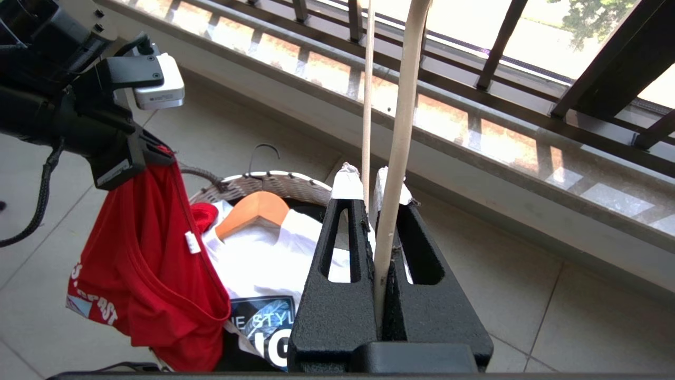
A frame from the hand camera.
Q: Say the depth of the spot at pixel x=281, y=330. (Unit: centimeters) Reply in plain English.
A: The z-distance from the camera to the spot at pixel x=281, y=330 is 44.9cm.
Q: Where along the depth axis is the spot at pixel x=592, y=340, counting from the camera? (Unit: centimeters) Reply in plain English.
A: In camera coordinates, the spot at pixel x=592, y=340 has a depth of 69.9cm.
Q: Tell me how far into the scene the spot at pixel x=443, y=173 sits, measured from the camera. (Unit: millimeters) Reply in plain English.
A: Looking through the camera, the spot at pixel x=443, y=173 is about 731mm away.
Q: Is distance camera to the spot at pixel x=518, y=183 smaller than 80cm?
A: Yes.
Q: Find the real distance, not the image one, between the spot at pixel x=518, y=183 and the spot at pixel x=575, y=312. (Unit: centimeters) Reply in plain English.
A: A string stretched from the spot at pixel x=518, y=183 to the spot at pixel x=575, y=312 would measure 35.2cm.
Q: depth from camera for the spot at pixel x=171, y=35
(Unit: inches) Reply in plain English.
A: The estimated depth of the spot at pixel x=171, y=35 from the camera is 33.1in.
